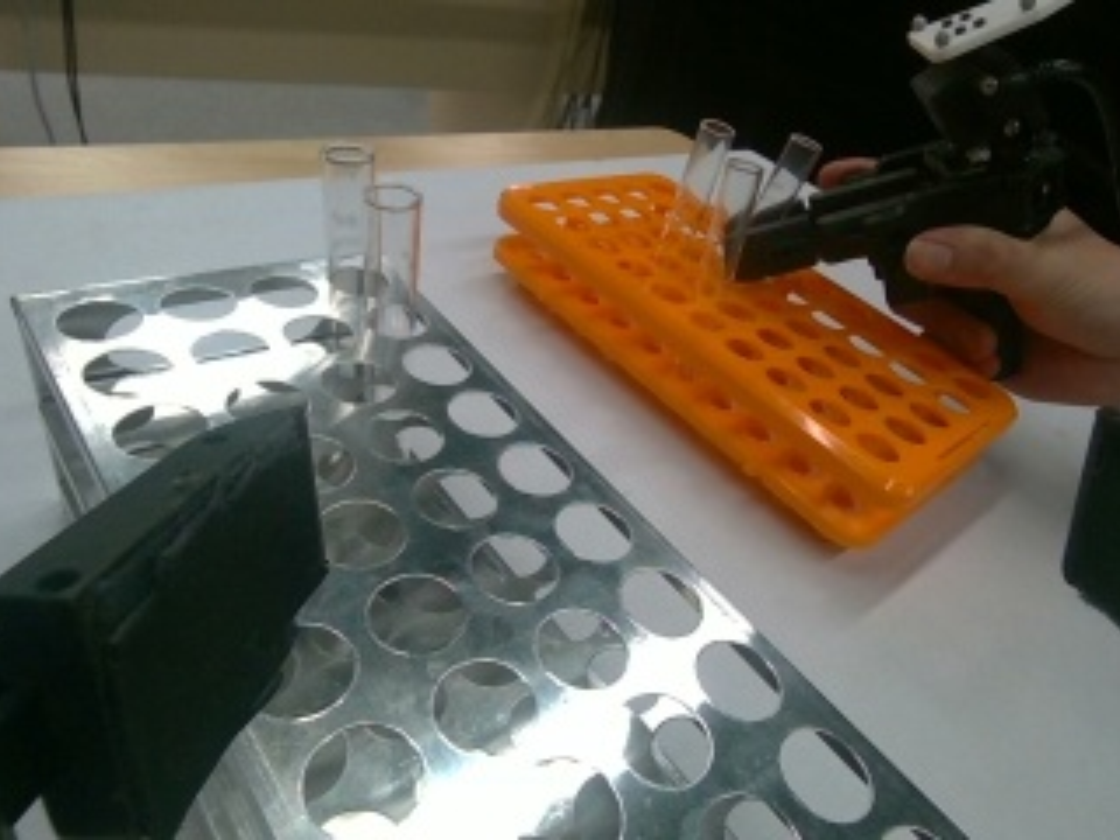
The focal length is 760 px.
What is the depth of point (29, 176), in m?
0.405
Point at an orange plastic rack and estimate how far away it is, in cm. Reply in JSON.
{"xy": [831, 400], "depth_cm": 30.3}
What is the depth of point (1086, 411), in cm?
46.9
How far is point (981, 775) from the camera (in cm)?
24.0
